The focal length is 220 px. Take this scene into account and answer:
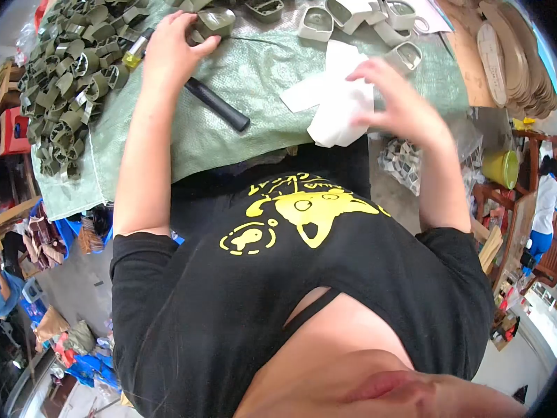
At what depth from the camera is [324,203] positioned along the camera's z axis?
10.04 inches

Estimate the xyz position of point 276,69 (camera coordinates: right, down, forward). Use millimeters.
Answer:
(0, -222, 292)

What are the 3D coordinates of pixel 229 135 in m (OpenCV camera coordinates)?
(-0.077, -0.116, 0.319)

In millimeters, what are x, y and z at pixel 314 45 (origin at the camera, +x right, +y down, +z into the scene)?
(64, -271, 278)

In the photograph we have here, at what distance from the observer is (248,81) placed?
0.969ft

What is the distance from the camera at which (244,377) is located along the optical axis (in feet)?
0.44

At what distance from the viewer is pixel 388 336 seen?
140 millimetres

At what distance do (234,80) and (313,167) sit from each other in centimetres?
31.1

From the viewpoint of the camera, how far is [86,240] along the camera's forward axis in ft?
3.10

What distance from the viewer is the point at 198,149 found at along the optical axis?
0.33 m

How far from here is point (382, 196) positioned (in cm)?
121.1

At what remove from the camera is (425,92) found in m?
0.31

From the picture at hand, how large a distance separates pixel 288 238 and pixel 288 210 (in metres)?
0.04

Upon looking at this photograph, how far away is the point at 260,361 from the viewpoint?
0.14 metres
